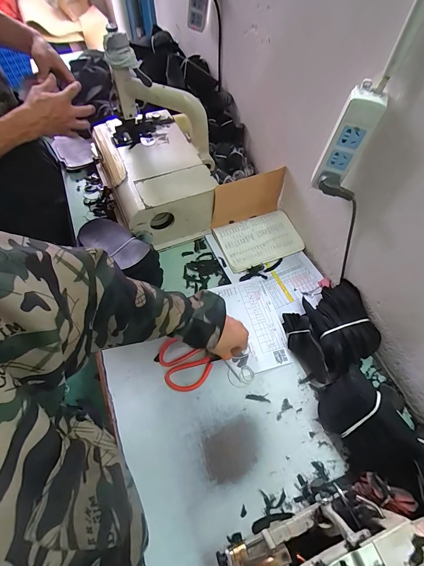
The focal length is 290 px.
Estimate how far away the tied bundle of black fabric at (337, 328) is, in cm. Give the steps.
Edge pixels: (322, 288), (359, 363)
Real span ≈ 17.2 cm
Apparent span = √((359 − 322)² + (363 − 288)²) = 84 px
Depth = focal length × real span ÷ apparent span = 290 × 17.2 ÷ 84 = 59.4 cm
